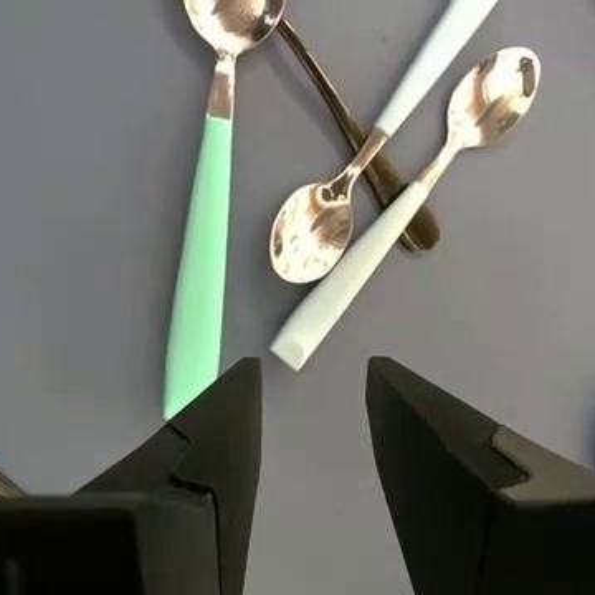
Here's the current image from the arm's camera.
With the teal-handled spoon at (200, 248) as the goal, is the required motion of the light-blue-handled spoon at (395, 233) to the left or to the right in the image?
left

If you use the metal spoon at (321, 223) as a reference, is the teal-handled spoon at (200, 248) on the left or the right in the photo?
left

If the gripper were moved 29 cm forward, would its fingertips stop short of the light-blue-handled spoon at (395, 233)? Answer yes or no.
no

